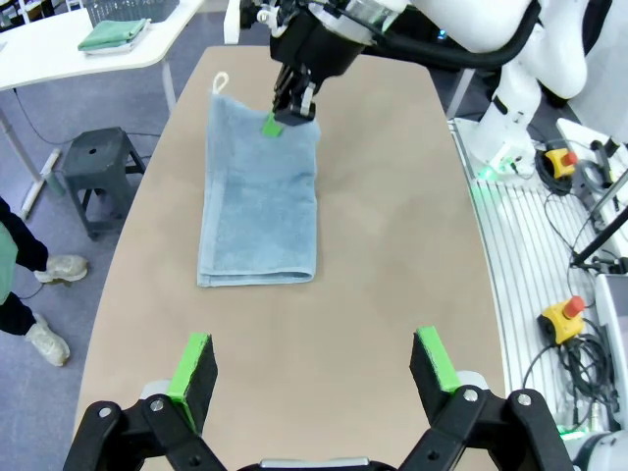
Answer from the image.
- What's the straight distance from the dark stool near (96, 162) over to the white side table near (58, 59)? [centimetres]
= 47.1
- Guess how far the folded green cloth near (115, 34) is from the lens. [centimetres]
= 78.8
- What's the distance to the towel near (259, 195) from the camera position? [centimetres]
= 57.1
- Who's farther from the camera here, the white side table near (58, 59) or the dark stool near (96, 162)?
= dark stool
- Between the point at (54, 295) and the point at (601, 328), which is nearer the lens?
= point at (601, 328)
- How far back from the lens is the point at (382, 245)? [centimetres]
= 54.7
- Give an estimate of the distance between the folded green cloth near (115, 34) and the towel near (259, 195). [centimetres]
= 74.1
